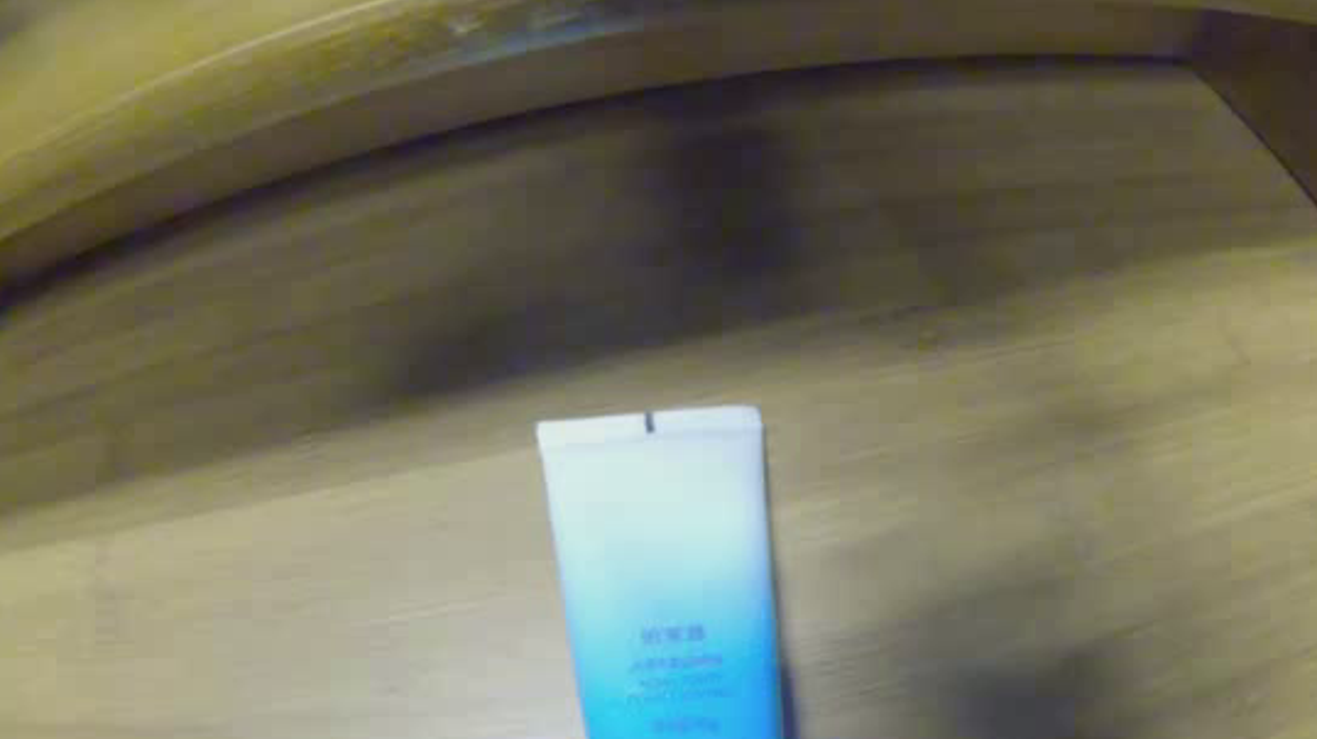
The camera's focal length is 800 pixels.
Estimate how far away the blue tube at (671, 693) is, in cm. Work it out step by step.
Real size: about 3.6 cm
Edges: (578, 704), (787, 681)
Apparent size = sqrt((787 - 578)^2 + (704 - 681)^2) = 210 px
Depth = focal length * real size / apparent size = 800 * 3.6 / 210 = 13.7 cm
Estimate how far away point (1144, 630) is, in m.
0.15
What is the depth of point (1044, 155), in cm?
20.7
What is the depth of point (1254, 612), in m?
0.15
